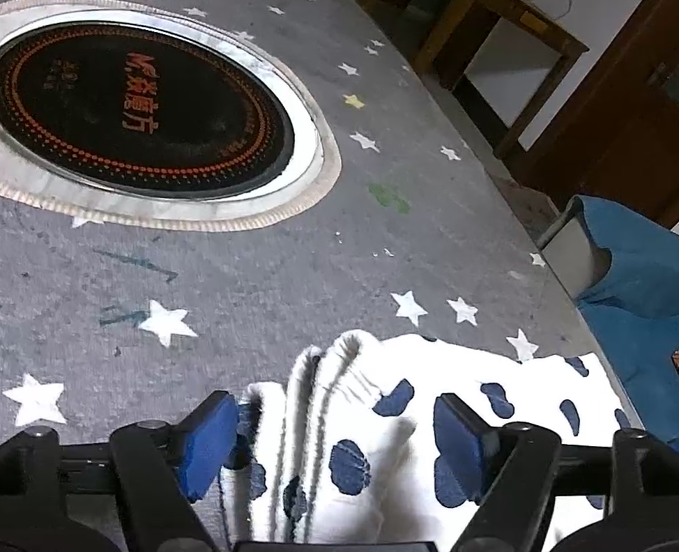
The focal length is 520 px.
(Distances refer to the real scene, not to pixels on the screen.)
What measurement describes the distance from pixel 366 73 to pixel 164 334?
0.434 m

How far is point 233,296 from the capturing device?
243 mm

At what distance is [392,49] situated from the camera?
67.3 centimetres

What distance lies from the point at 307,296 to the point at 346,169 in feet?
0.468

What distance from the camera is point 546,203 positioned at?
2.423m

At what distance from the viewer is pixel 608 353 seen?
1.056 metres

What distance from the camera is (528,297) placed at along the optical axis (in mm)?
378

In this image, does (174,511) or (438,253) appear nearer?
(174,511)

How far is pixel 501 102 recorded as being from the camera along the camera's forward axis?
266.9cm

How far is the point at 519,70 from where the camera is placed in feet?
8.361

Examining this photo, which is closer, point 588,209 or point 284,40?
point 284,40

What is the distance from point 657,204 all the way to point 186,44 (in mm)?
2175

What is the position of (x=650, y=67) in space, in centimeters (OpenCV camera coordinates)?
(145.4, -97.0, 196.3)

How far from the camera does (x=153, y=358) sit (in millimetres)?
199

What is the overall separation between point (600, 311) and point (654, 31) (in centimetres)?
158.4

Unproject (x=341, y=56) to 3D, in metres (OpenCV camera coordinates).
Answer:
(0.002, -0.246, 0.547)

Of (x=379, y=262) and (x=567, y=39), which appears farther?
(x=567, y=39)

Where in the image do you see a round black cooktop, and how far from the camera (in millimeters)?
(138, 122), 305 millimeters
